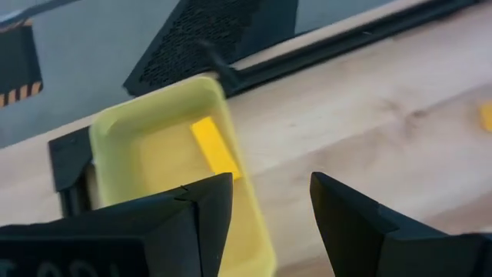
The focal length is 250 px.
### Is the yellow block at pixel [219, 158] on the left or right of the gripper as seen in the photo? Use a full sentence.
To line up with the yellow block at pixel [219, 158], the gripper must shift left.

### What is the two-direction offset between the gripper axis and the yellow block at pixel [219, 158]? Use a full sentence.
The in-plane displacement from the gripper axis to the yellow block at pixel [219, 158] amounts to 4.2 cm left and 5.3 cm down.

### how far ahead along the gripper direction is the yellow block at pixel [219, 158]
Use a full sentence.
In the pointing direction, the distance still to close between the jaws and the yellow block at pixel [219, 158] is 14.9 cm.

